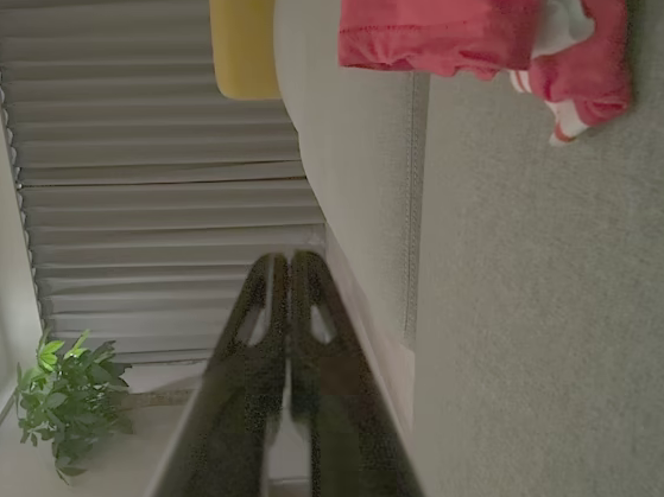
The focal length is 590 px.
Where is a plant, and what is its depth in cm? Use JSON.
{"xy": [69, 397], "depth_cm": 336.1}
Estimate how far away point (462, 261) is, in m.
0.305
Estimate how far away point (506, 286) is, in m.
0.249
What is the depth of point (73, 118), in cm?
366.2
